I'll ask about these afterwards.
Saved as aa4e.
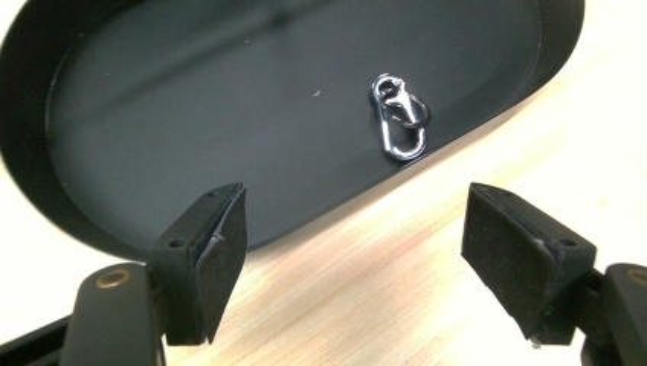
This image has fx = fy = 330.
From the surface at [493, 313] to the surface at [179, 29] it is 23 cm.
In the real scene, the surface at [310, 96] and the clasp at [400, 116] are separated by 5 cm, point to point.
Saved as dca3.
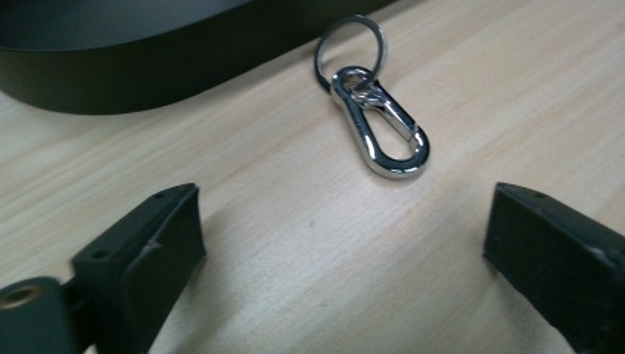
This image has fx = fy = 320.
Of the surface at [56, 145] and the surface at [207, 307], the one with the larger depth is the surface at [56, 145].
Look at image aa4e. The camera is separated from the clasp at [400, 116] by 18 cm.
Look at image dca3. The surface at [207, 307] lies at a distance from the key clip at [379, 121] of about 9 cm.
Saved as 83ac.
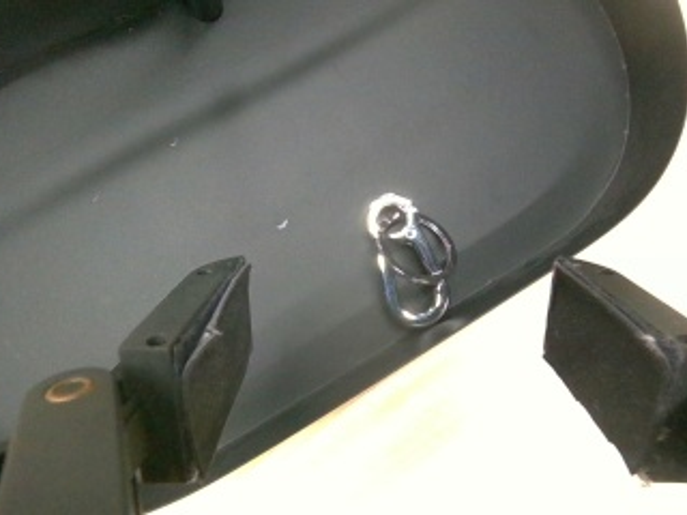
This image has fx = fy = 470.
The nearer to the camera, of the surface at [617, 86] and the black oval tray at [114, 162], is the black oval tray at [114, 162].
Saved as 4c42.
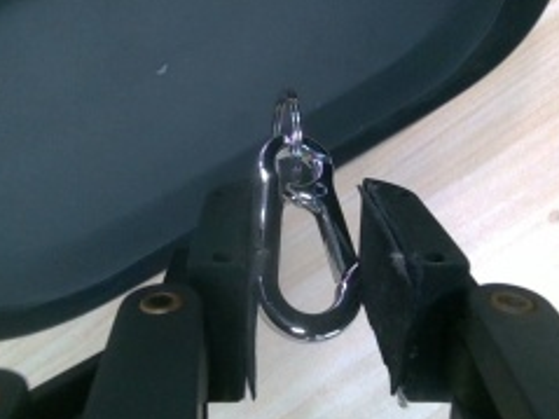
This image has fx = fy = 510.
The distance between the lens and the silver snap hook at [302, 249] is 20 cm.
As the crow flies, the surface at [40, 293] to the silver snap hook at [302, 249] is 10 cm.
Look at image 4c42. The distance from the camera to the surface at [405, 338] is 8 cm.
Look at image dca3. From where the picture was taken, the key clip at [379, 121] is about 12 cm away.
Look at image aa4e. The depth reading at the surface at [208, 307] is 7 cm.
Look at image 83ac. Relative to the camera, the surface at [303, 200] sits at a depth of 17 cm.
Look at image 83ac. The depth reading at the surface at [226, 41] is 17 cm.
